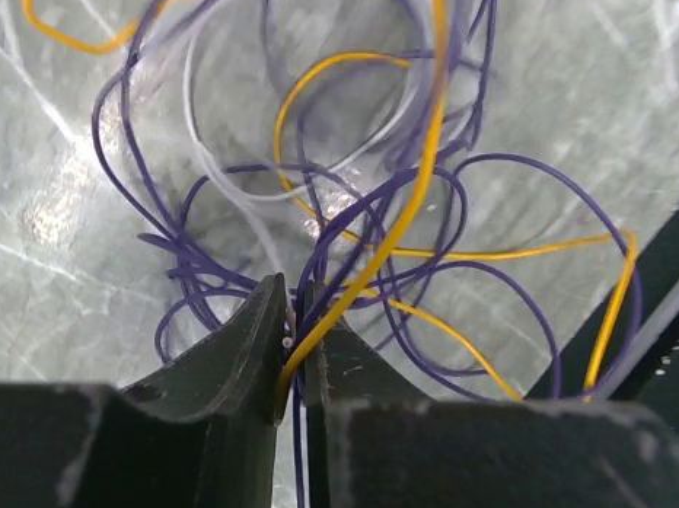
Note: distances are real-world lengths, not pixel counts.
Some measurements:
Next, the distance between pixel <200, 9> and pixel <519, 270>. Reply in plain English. The vector from pixel <200, 9> to pixel <519, 270> has a length of 14.4 cm.
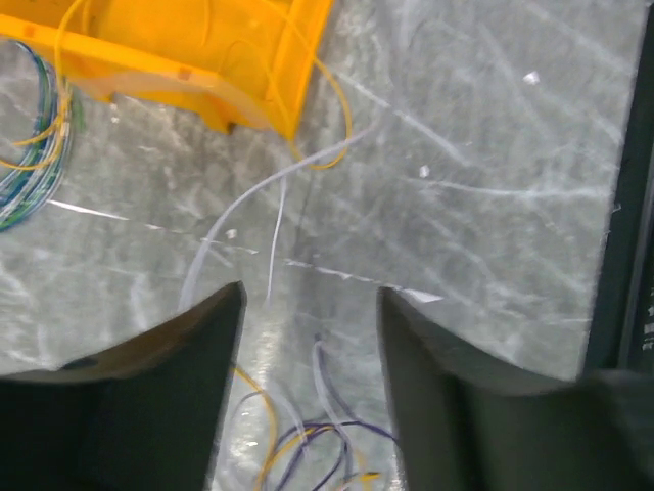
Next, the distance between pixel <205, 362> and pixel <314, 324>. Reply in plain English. The vector from pixel <205, 362> to pixel <314, 324> has a length of 17.1 cm.
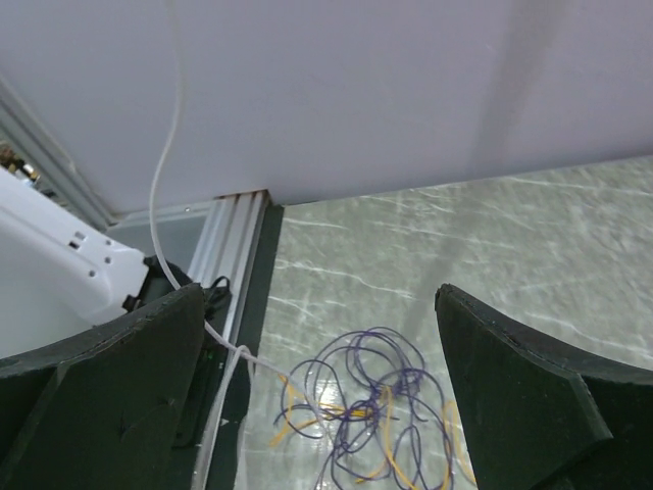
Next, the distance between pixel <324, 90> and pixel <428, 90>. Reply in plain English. The vector from pixel <324, 90> to pixel <428, 90> has a length of 13.5 cm.
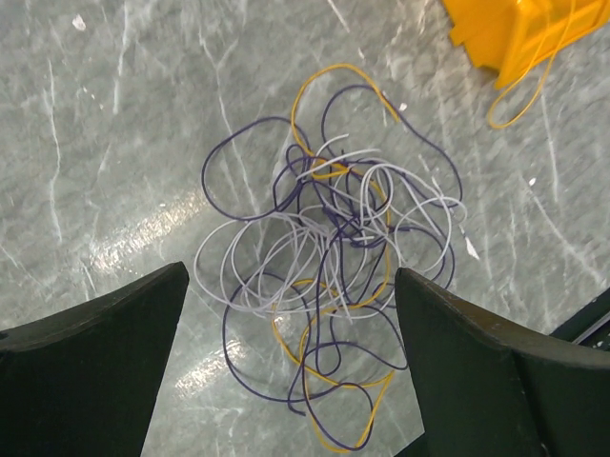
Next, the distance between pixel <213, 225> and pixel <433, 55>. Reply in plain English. The vector from pixel <213, 225> to pixel <433, 55> has a length of 23.7 cm.
